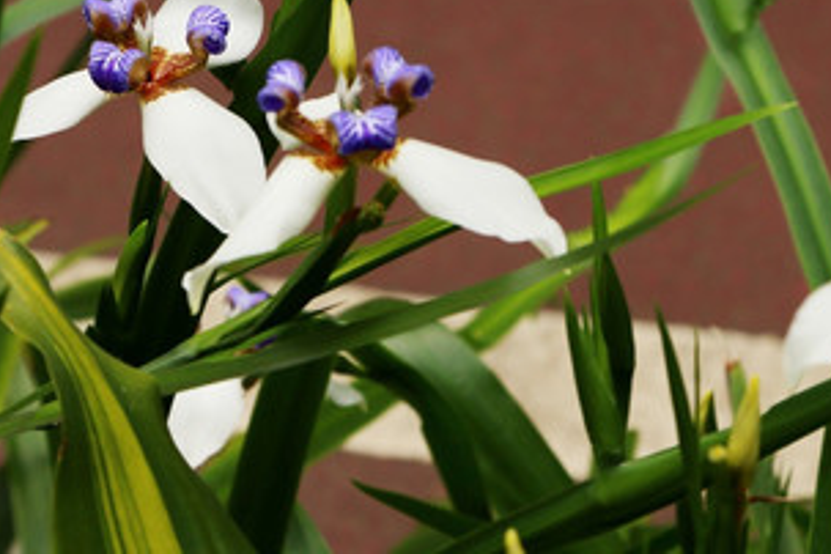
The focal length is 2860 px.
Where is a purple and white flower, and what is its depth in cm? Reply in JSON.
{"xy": [379, 149], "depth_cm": 58.4}
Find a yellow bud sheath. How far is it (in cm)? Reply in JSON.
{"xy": [341, 39], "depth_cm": 61.3}
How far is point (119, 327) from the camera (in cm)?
65.7
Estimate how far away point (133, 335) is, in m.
0.656
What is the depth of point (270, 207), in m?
0.586
